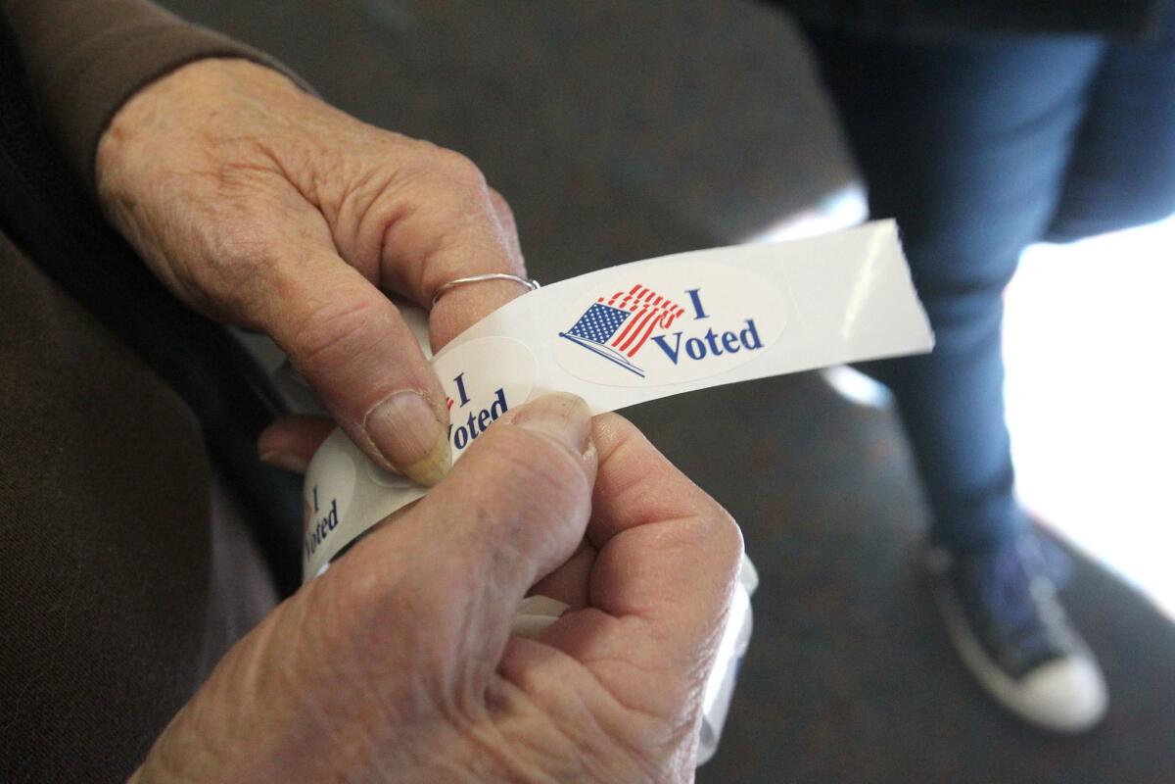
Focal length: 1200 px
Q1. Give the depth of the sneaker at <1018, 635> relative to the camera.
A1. The depth of the sneaker at <1018, 635> is 98.4 centimeters.

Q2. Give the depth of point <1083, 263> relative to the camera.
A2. The depth of point <1083, 263> is 106.0 centimeters.

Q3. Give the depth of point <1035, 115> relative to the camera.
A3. The depth of point <1035, 115> is 66.9 centimeters.

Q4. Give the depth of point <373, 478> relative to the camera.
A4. The depth of point <373, 478> is 49.5 centimeters.

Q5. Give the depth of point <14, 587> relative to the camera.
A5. The depth of point <14, 587> is 44.2 centimeters.

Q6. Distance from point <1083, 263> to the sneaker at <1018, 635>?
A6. The segment joining the sneaker at <1018, 635> and point <1083, 263> has a length of 33.2 centimeters.

